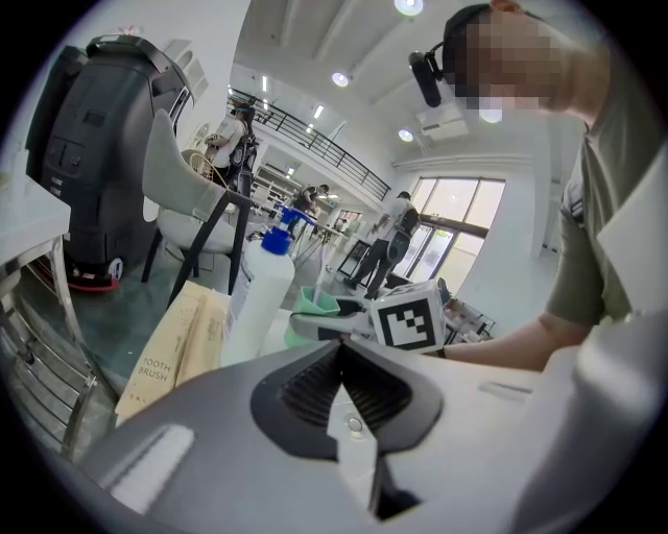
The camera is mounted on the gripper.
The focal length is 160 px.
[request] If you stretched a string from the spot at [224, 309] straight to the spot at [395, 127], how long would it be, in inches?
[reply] 285.2 in
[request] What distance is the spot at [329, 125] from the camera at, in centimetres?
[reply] 475.7 cm
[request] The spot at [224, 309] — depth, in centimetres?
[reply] 20.3 cm
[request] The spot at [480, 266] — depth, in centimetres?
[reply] 278.1 cm
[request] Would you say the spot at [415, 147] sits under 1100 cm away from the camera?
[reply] yes
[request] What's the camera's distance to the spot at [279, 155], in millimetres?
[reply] 4753 mm
